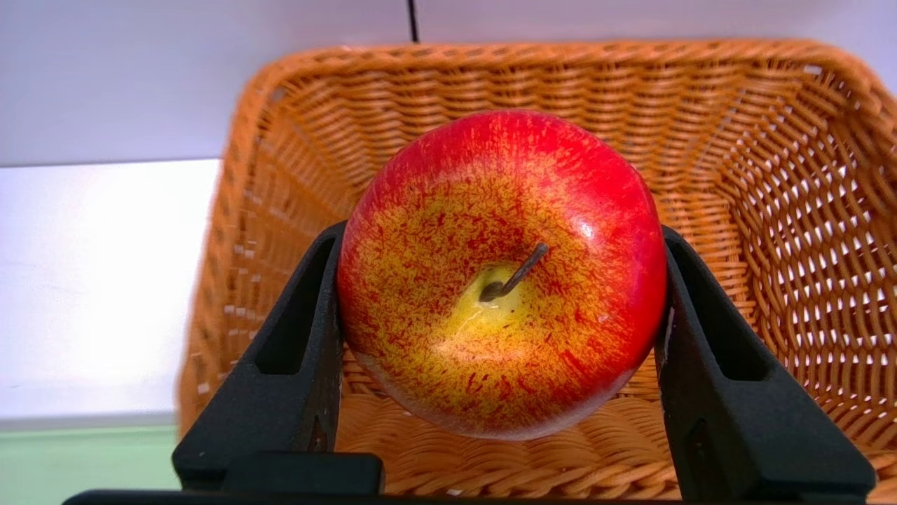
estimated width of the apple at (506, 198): 7cm
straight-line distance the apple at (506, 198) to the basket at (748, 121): 22cm
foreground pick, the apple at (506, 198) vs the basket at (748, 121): The apple
